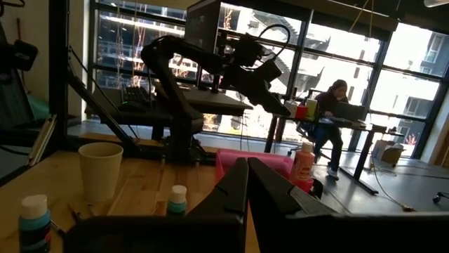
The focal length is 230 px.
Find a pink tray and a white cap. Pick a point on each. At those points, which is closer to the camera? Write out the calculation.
Pink tray: at (278, 161), depth: about 77.6 cm
White cap: at (33, 202), depth: about 30.0 cm
Depths: 30.0 < 77.6
Closer to the camera: white cap
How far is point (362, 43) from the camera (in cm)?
368.8
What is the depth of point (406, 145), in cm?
425.4
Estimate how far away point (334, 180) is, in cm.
289.4
